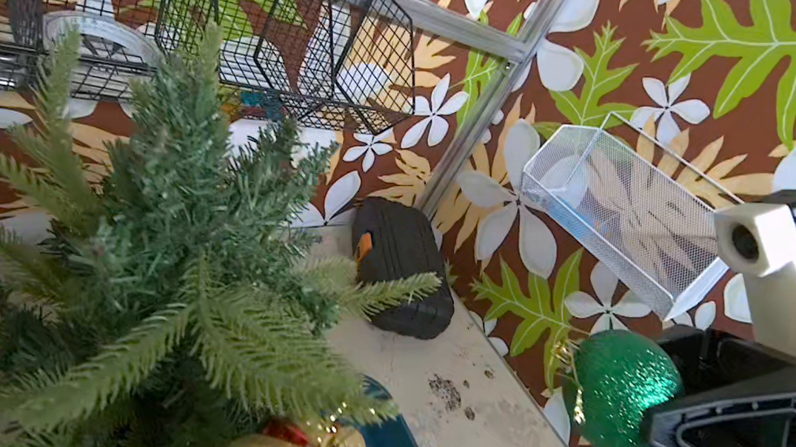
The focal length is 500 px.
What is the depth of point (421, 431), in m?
0.661
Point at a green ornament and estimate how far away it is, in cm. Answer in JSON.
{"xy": [625, 370], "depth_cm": 23.7}
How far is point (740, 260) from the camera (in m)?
0.270
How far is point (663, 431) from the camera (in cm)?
22.6
